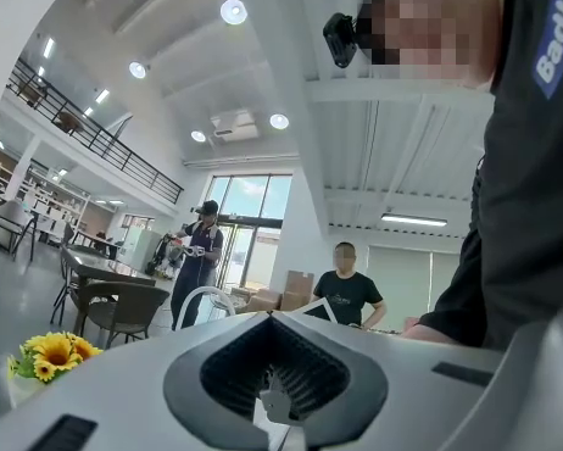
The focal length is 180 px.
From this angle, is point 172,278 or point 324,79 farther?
point 172,278

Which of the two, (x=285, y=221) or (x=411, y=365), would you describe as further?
(x=285, y=221)

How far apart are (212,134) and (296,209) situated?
160.02 inches

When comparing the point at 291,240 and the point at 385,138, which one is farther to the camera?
the point at 291,240

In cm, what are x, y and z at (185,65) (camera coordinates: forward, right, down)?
(368.7, -259.6, -451.1)

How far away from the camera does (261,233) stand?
5672 mm

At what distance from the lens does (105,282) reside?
0.69m

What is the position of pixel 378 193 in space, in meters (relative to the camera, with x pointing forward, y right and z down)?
(2.873, 1.616, -0.525)

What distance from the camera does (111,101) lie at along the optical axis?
4020mm

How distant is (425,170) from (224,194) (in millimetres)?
5892

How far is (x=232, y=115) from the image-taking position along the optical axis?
15.710 ft

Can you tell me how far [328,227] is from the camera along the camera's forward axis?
4.53 m

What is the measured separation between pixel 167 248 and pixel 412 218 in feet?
20.97

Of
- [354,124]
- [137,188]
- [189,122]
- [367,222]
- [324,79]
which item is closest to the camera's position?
[324,79]

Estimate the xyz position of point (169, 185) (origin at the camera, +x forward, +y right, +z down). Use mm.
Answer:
(6125, -4208, -1495)

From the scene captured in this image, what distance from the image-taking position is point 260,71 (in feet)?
12.37

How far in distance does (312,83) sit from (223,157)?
5.30 m

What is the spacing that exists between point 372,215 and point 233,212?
428.7cm

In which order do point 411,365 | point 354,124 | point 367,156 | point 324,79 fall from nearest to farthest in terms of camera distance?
point 411,365, point 324,79, point 354,124, point 367,156

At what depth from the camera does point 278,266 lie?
483.5 centimetres

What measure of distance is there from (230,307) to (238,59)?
5.41 metres

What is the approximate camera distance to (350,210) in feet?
12.44

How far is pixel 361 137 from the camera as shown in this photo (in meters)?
1.93
